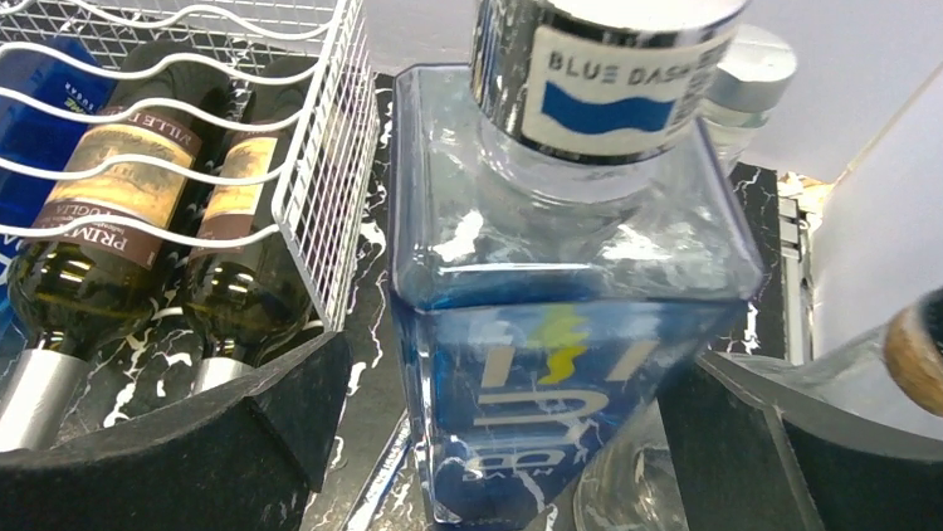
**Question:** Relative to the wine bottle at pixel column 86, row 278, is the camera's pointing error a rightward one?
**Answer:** yes

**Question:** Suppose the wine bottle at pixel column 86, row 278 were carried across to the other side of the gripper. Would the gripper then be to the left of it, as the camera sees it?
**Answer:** yes

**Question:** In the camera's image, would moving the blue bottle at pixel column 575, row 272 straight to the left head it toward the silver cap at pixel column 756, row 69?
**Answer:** no

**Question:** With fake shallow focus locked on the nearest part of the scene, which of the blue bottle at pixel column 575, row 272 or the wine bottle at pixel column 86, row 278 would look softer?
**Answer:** the wine bottle

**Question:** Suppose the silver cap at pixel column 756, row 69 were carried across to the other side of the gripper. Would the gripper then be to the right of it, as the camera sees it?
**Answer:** yes

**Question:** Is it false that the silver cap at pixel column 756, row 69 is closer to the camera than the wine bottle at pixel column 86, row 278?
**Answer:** no

